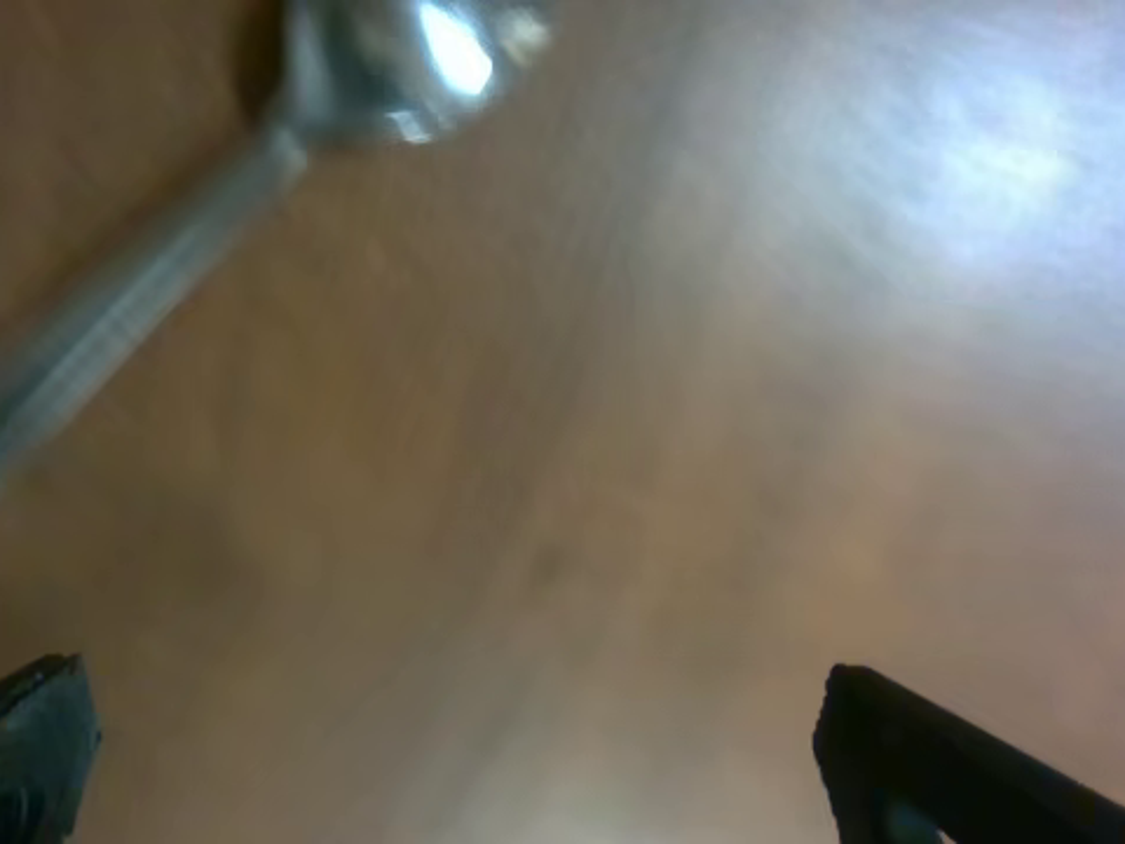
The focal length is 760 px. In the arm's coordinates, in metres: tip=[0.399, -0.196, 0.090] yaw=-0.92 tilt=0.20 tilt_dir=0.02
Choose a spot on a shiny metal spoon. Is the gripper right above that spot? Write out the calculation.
Shiny metal spoon: pixel (401, 62)
Where the gripper would land: (405, 458)
Offset right in the image ≈ 0.000 m
Offset up in the image ≈ 0.089 m
Image right, in the arm's axes = (cos(yaw), sin(yaw)) = (cos(-0.92), sin(-0.92)) = (0.606, -0.796)
Image up, in the arm's axes = (-sin(yaw), cos(yaw)) = (0.796, 0.606)
Move = offset right · image right + offset up · image up = 0.000 · (0.606, -0.796) + 0.089 · (0.796, 0.606) = (0.071, 0.054) m
Target = tip + move = (0.399, -0.196) + (0.071, 0.054) = (0.470, -0.142) m
Length of the move = √(0.071² + 0.054²) = 0.089 m
Lined up (within 0.02 m)? 0.089 ≥ 0.02, so no
